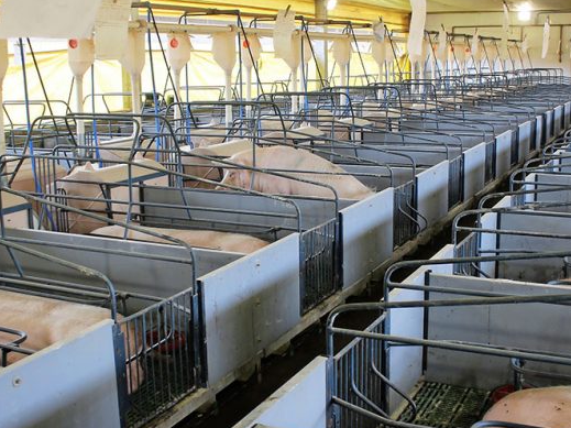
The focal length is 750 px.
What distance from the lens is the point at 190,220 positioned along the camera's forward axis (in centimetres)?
596

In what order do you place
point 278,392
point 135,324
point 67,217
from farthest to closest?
point 67,217 > point 135,324 > point 278,392

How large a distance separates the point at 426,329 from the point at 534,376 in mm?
601

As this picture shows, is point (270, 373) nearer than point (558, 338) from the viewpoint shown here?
No

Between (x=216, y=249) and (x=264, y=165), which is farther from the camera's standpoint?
(x=264, y=165)

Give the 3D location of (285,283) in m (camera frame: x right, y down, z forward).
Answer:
(0.00, 0.45, 4.86)

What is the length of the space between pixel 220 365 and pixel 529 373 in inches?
65.4

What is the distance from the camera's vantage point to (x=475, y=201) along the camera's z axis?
29.3 feet

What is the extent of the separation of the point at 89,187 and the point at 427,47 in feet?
44.0

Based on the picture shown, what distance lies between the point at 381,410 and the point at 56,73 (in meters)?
13.1

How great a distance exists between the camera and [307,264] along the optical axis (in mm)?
5366

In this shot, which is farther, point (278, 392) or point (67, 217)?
point (67, 217)

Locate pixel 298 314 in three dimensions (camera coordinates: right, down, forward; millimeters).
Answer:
(89, 673, 5086)

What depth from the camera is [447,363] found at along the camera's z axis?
13.5 feet

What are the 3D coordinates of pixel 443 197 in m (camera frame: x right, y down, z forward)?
(1.61, -0.17, 7.66)

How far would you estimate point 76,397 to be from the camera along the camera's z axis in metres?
3.26

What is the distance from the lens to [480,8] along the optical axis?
24.1 meters

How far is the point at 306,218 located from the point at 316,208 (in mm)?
126

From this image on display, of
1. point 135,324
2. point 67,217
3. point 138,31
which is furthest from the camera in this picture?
point 138,31

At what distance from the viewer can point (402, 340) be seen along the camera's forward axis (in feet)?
8.40

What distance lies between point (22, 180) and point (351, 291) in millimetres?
3670

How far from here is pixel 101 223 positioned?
6588mm

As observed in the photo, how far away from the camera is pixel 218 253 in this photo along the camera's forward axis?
4736 millimetres
